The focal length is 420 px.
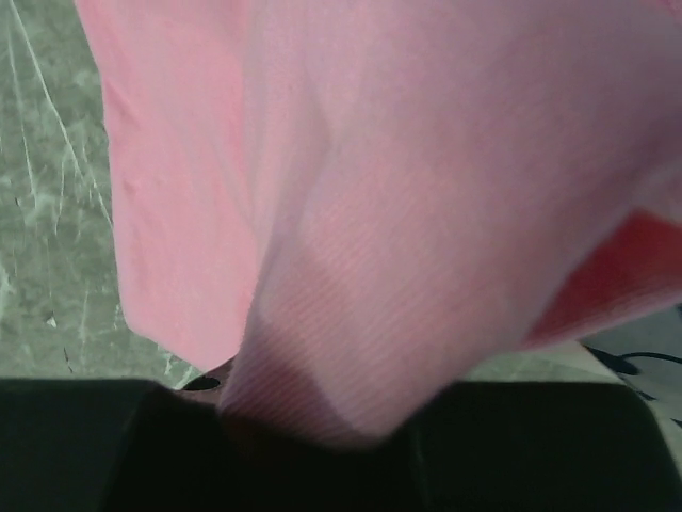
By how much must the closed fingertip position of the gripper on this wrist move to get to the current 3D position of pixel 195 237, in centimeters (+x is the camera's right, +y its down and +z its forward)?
(-7.8, -2.7, 7.8)

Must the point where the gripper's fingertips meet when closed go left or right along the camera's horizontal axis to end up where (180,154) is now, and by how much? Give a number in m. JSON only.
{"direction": "left", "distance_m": 0.081}

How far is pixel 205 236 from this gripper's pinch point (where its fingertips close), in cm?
10.8

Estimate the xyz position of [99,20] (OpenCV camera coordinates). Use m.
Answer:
(-0.120, -0.112, 0.199)

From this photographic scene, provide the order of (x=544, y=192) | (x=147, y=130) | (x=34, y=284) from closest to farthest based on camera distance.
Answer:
(x=544, y=192) → (x=147, y=130) → (x=34, y=284)

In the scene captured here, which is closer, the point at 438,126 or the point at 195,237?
the point at 438,126

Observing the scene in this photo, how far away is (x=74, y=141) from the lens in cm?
23.6

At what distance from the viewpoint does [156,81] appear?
0.662 feet

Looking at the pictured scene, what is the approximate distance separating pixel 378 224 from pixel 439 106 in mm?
23

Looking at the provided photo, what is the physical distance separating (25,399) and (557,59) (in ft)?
0.271

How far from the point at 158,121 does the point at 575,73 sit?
19.9 cm

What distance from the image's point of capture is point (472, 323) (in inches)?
2.48

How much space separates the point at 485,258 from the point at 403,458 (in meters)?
0.041

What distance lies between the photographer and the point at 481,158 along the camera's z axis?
0.067 metres

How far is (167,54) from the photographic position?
0.639 feet

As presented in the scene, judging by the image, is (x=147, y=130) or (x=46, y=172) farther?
(x=46, y=172)

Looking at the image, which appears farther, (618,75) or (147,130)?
(147,130)

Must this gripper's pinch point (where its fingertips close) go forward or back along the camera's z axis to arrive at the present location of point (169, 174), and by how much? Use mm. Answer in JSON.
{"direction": "forward", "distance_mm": 70}

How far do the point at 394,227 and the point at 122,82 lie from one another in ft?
0.667

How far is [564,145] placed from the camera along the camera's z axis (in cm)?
6.6

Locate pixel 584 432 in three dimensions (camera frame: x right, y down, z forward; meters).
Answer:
(0.018, 0.014, 0.032)

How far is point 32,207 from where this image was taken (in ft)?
0.863

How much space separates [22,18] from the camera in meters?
0.215

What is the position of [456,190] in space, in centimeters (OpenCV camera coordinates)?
(1.7, -1.0, 6.7)

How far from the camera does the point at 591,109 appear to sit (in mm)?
67

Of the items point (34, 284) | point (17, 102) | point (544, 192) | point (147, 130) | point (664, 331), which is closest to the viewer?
point (544, 192)
